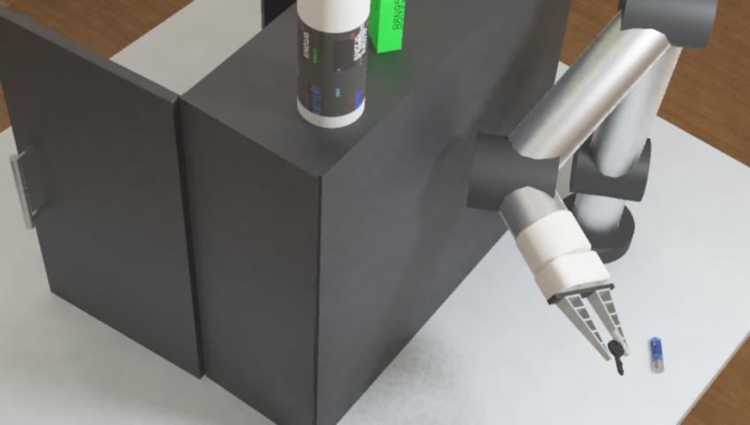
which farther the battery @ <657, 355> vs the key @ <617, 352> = The battery
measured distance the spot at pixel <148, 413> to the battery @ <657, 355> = 0.7 m
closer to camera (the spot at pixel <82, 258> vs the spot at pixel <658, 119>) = The spot at pixel <82, 258>
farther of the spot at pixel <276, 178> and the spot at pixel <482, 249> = The spot at pixel <482, 249>
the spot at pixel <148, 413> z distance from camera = 1.7 m
